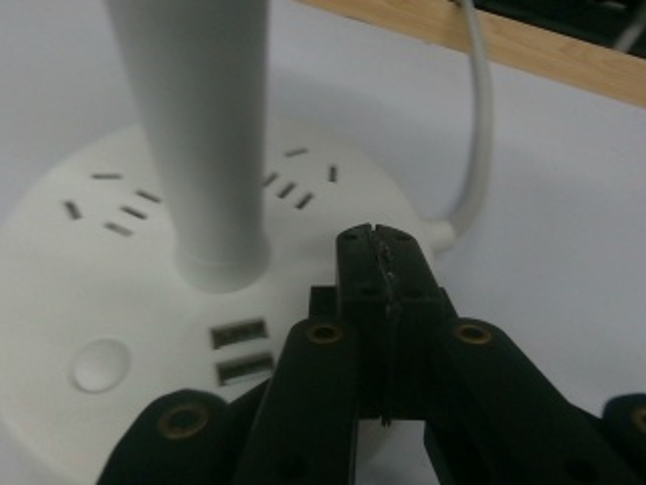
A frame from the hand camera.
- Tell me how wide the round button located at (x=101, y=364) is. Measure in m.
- ~0.012 m
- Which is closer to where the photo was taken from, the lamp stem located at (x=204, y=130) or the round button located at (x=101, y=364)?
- The lamp stem
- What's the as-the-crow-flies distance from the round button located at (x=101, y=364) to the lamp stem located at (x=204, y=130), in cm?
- ~6.0 cm
